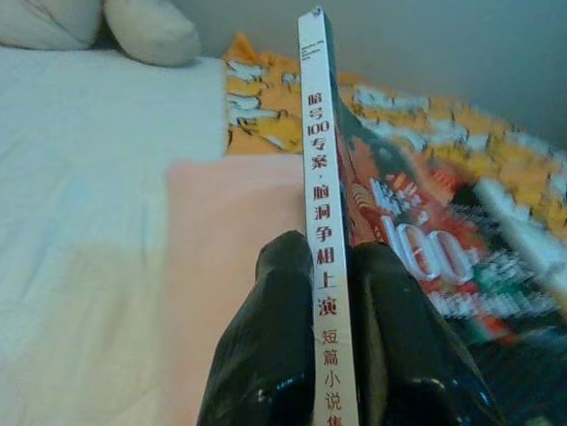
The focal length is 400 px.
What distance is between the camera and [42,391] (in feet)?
0.801

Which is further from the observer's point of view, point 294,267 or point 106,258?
point 106,258

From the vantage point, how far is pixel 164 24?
0.897m

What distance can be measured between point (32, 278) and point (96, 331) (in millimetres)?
81

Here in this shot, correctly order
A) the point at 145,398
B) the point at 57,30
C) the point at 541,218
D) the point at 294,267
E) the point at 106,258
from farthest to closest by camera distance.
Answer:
the point at 57,30 → the point at 541,218 → the point at 106,258 → the point at 145,398 → the point at 294,267

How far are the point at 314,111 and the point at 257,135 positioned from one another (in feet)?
1.871

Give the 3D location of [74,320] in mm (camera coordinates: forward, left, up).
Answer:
(292, 156, -80)

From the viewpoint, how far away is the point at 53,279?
32.2 centimetres

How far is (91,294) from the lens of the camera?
316 millimetres

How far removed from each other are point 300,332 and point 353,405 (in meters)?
0.022

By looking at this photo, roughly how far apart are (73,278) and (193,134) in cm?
35.0

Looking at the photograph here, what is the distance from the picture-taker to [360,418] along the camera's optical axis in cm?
7.0

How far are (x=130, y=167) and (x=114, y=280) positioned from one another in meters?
0.207

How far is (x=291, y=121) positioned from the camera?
2.441ft

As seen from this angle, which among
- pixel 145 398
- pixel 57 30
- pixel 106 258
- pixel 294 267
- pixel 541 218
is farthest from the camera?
pixel 57 30

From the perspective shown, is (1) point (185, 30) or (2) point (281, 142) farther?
(1) point (185, 30)

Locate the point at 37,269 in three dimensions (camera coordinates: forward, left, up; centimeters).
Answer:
(32.9, 20.5, -4.7)

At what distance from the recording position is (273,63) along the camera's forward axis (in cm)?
107.3

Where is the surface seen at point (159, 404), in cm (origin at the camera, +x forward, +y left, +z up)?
(24.8, 7.9, -12.3)

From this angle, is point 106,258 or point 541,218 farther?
point 541,218

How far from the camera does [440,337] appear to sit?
0.202ft

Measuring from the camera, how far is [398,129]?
2.698 feet

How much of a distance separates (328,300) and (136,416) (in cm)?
21.4
